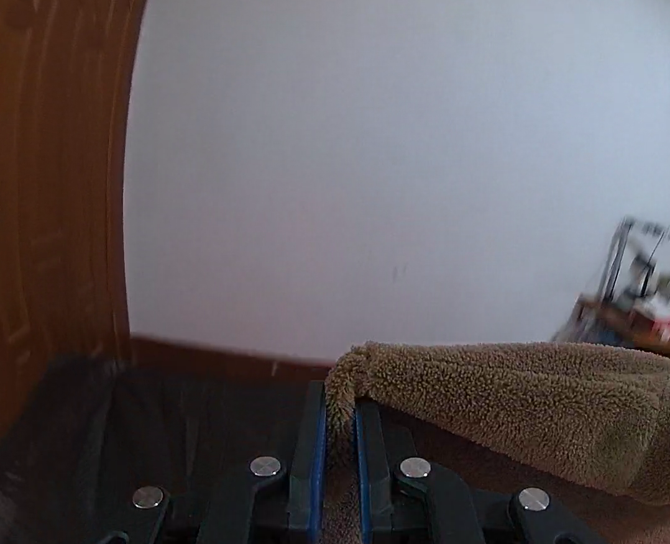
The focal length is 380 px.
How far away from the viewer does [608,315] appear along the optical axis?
4.539ft

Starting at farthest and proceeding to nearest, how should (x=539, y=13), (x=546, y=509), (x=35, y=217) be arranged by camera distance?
(x=539, y=13), (x=35, y=217), (x=546, y=509)

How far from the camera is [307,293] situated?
5.671 ft

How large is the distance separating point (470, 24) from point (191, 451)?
1.75 metres

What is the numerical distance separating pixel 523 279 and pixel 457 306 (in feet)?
1.15

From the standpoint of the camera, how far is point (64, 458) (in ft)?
0.99

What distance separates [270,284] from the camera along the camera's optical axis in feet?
5.67

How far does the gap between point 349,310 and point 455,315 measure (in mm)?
500

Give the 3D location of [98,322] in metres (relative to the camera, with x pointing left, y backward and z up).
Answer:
(1.032, -1.424, -0.210)

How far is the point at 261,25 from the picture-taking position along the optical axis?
4.486ft

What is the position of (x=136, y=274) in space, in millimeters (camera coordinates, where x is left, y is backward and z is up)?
(1007, -1751, -6)

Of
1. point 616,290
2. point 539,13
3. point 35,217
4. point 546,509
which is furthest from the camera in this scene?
point 616,290

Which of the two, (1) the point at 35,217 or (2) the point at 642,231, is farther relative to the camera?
(2) the point at 642,231

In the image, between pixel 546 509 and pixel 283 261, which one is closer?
pixel 546 509

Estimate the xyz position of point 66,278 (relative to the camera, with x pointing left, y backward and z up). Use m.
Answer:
(1.022, -1.190, -0.013)

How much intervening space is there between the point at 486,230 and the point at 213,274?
1.26 m

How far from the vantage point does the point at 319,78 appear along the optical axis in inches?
56.56

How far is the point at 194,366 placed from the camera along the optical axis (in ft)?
5.62

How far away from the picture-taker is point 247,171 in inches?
62.01

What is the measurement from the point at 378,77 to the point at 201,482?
152.6cm

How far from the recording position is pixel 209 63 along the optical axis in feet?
4.69

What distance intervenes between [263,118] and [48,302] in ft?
3.68

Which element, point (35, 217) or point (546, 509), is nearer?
point (546, 509)
